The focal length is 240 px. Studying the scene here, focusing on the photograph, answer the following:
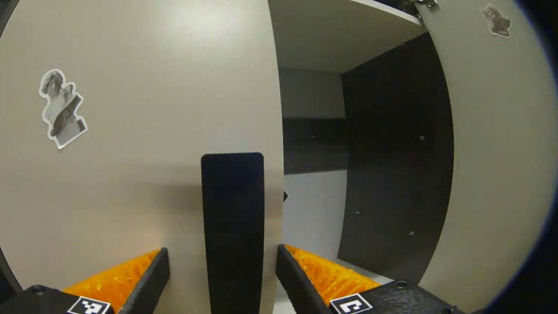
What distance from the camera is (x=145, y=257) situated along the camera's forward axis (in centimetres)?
11.4

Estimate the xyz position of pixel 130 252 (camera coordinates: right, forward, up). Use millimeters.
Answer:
(-90, 117, -72)

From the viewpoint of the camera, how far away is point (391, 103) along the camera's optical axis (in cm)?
34.0

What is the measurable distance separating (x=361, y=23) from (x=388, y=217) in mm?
336

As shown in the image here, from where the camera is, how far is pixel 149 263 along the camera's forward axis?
0.109 m

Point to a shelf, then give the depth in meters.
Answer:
(334, 20), 0.232 meters

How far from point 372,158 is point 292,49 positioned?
0.822ft

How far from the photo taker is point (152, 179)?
119 mm

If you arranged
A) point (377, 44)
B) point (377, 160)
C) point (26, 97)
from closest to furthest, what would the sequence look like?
1. point (26, 97)
2. point (377, 44)
3. point (377, 160)

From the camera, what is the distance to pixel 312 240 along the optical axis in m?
0.498

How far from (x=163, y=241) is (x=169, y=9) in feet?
0.563

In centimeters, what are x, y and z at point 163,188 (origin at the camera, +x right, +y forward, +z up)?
(-6.5, 12.1, -2.2)

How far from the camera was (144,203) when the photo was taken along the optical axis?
0.118m

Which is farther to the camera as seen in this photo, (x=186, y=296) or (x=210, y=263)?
(x=186, y=296)

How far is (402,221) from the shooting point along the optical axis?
33.0cm

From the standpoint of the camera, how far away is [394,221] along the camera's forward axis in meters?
0.352

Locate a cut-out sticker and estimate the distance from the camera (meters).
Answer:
(62,108), 0.095 meters

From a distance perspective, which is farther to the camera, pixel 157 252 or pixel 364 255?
pixel 364 255

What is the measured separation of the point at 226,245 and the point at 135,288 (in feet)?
0.169
